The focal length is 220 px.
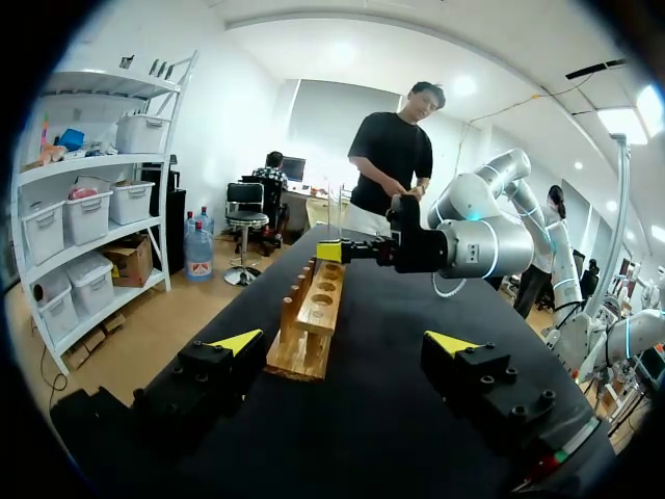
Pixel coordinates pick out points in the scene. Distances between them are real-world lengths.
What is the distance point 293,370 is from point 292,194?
8.190 feet

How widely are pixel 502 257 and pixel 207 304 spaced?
1.662 metres

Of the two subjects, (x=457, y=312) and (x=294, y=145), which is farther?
(x=294, y=145)

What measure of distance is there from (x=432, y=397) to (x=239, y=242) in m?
2.660

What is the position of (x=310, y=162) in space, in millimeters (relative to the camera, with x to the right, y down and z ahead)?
(-453, -1266, 2832)

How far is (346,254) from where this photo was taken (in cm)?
30.4

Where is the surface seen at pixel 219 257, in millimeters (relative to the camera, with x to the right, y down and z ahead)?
(-1294, 34, 2047)

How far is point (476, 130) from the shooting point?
236.0 cm

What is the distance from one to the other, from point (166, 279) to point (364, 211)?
1.508 m

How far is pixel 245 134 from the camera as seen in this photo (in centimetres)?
232.4

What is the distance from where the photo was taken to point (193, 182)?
179.2 cm

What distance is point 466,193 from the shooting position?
370 mm

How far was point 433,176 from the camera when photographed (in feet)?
8.762

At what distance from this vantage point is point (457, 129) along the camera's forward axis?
2.417 metres

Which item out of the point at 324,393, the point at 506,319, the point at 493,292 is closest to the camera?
the point at 324,393

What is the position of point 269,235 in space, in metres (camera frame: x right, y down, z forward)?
(-0.812, -0.206, 2.332)

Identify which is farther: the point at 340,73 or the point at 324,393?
the point at 340,73

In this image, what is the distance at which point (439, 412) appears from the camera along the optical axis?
184mm

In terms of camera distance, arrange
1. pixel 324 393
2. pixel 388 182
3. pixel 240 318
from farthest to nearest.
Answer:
pixel 388 182 > pixel 240 318 > pixel 324 393

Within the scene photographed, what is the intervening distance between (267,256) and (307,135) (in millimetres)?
1757

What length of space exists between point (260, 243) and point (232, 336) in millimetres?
2318

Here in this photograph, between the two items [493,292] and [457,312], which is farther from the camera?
[493,292]

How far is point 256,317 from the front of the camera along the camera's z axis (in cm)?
29.1
